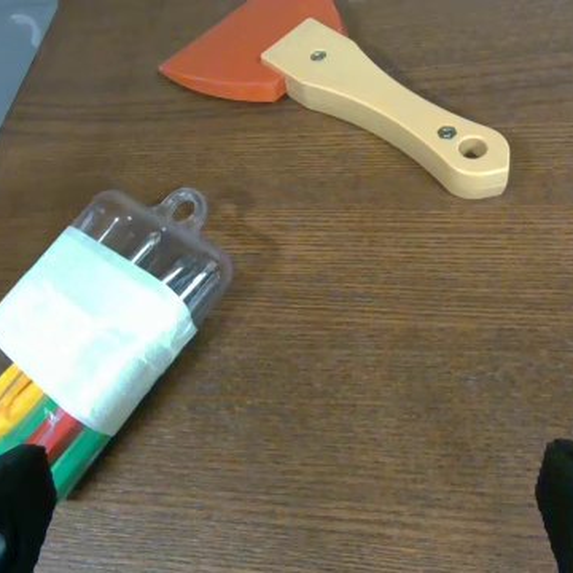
Q1. Going by the picture from the wrist, should the gripper shift up or shift down to point at the wooden handle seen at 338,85?
A1. Should be up.

Q2. How far do I shift left or right to line up with the container seen at 77,343?
A2. Something like 76 millimetres to the left.

Q3. how far sideways is the wooden handle from the tool tip
A3. 18 millimetres to the right.

Q4. How far must you still advance to be level with the wooden handle?
A4. About 173 millimetres, forward only.

